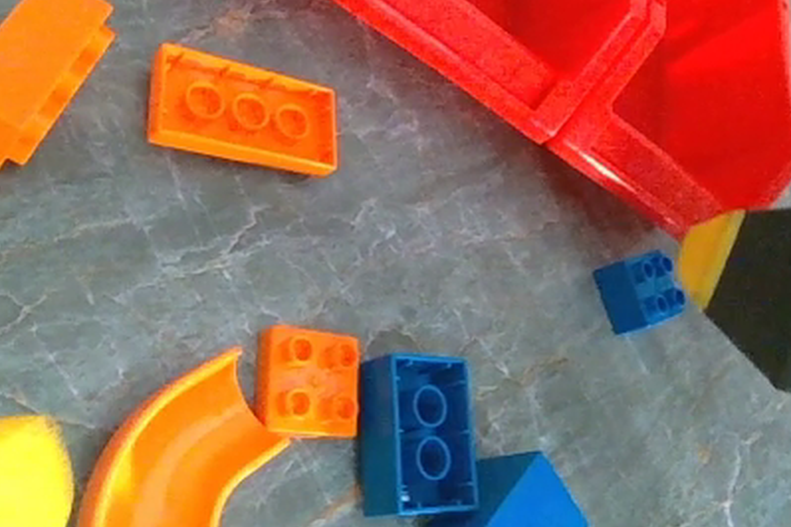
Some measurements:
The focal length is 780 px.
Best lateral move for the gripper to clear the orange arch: right.
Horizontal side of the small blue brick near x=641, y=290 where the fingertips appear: left
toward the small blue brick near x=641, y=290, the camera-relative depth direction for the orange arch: farther
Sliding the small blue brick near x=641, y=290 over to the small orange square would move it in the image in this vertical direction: down.
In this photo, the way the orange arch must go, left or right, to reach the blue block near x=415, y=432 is right.
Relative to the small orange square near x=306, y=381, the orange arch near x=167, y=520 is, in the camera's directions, 2.8cm to the left, 2.3cm down and 4.4cm back.
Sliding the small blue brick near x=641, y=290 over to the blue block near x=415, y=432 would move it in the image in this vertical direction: down.
